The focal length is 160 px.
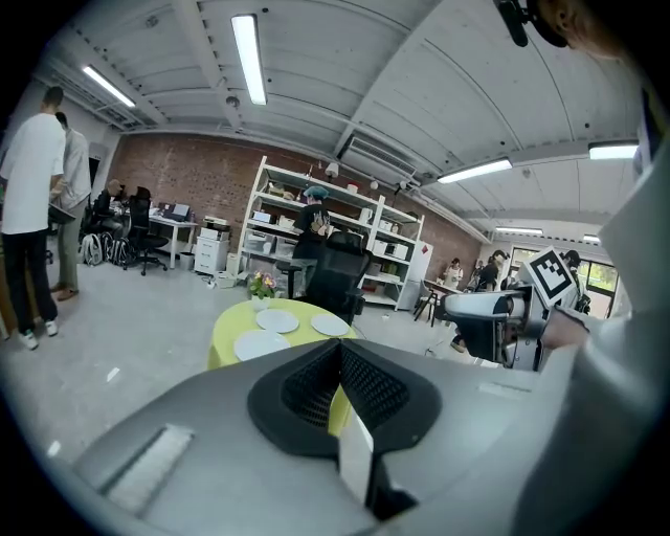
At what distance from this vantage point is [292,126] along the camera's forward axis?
7.200ft

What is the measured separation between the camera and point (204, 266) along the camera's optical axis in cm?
201.1

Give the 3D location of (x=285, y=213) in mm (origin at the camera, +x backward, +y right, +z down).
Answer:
(-2645, -922, -916)

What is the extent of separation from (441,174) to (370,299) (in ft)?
8.391

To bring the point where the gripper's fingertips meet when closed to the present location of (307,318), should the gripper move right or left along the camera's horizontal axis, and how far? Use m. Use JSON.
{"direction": "left", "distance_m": 0.130}

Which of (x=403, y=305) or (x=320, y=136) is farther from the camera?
(x=403, y=305)

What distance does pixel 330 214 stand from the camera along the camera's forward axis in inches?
90.05

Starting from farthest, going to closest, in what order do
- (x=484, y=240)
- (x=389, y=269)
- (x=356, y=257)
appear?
(x=484, y=240) > (x=389, y=269) > (x=356, y=257)

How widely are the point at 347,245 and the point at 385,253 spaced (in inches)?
68.63

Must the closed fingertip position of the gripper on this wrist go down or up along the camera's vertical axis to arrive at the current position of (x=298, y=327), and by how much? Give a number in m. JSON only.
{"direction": "down", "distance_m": 0.170}

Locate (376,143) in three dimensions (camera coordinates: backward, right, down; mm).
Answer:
(-2180, 632, -1978)

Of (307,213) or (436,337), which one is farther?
(436,337)

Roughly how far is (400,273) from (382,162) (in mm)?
2094

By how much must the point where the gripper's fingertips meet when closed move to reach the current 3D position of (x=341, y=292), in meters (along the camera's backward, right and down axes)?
(-1.190, 0.027, 0.177)

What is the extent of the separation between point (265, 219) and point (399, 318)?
2817 millimetres

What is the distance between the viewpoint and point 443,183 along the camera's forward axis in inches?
109.97

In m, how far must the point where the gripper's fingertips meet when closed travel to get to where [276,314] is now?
0.515

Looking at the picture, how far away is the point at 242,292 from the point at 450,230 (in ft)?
16.781

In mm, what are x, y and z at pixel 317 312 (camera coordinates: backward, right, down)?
(-691, -89, 214)

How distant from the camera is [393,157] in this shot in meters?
2.236

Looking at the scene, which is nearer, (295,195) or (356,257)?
(356,257)

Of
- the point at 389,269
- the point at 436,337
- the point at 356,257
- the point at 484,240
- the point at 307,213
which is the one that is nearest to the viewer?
the point at 356,257

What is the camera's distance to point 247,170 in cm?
236.1

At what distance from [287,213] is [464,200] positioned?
402.1 centimetres

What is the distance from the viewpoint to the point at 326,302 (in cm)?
135.5

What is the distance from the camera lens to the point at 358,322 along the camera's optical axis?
2138 mm

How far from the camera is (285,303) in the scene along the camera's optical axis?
690mm
